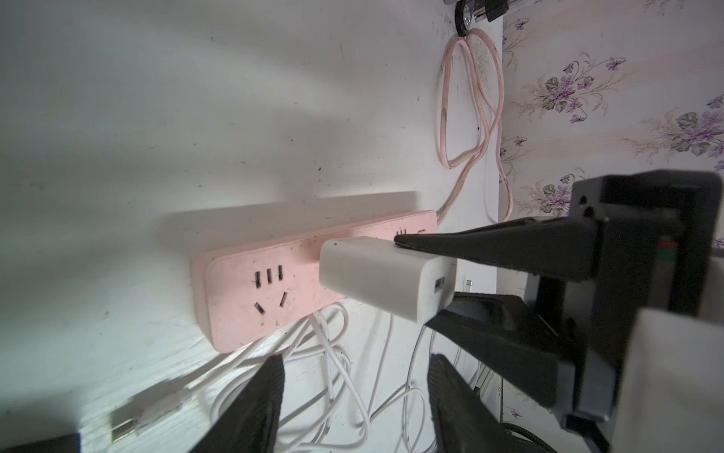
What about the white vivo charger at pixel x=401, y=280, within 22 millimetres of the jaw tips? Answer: No.
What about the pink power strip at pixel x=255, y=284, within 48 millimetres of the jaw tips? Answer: No.
